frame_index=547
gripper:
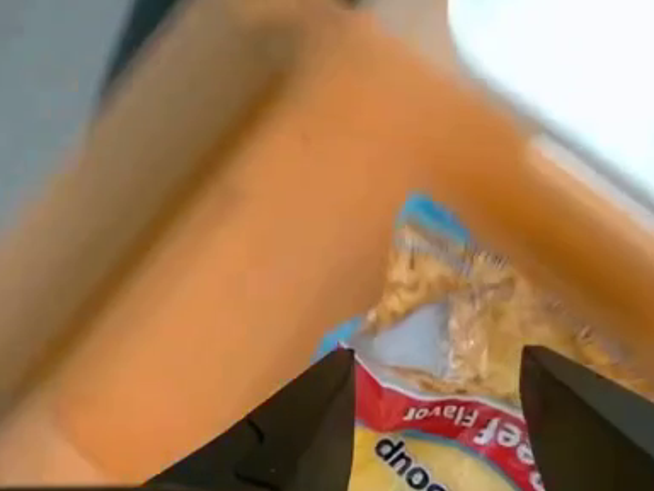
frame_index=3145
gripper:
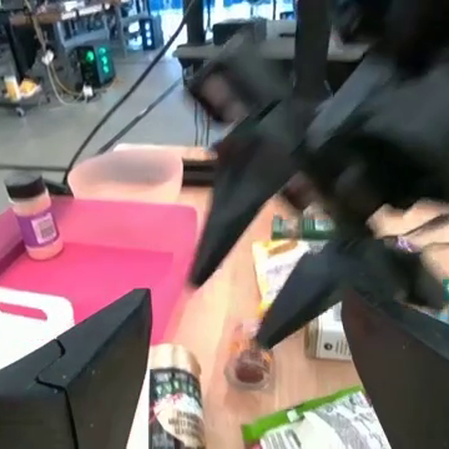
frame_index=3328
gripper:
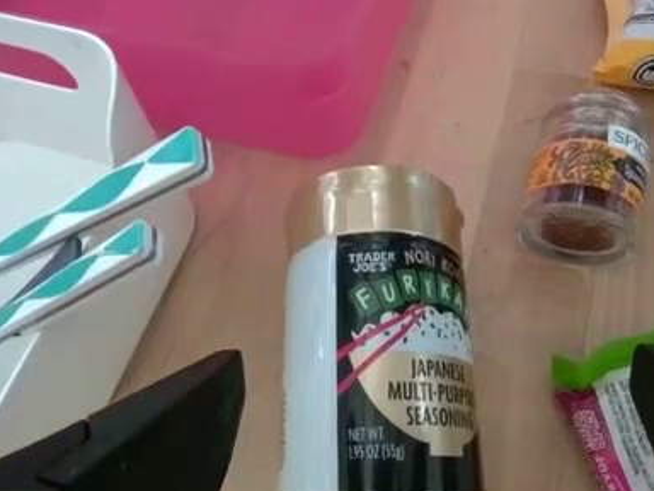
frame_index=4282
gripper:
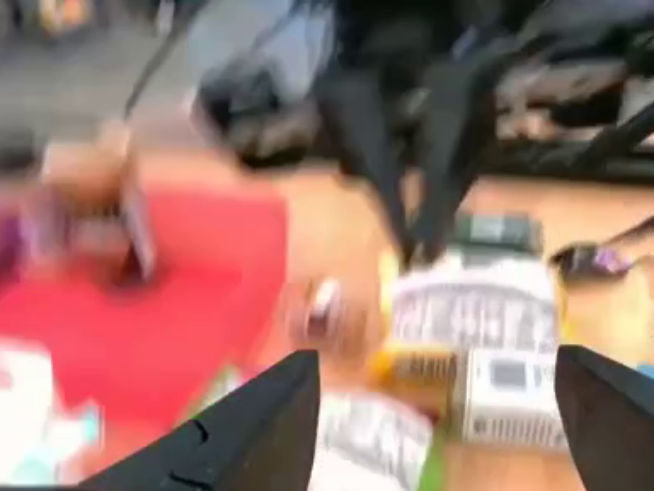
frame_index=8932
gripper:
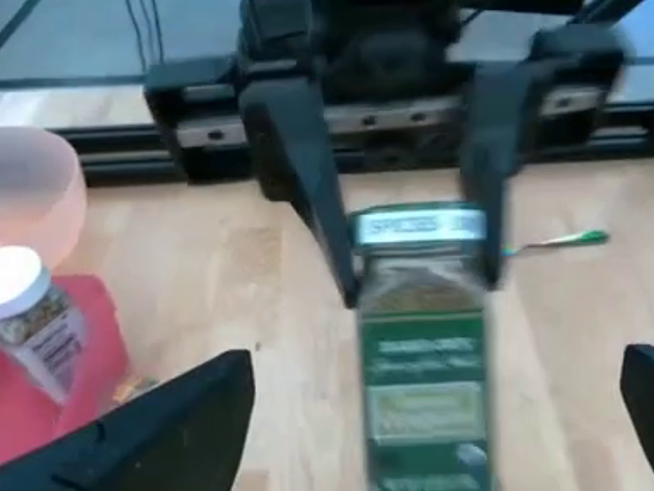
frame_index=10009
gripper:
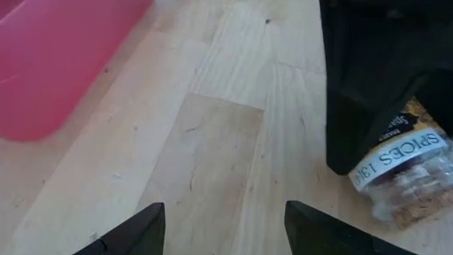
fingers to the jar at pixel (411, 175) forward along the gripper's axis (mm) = 8
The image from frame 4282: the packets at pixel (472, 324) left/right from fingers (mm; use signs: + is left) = -47
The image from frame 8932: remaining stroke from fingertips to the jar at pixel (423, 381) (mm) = 46
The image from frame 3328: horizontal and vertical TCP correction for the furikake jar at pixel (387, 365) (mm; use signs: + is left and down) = [9, 18]
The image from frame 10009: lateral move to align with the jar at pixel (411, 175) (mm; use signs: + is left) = -76
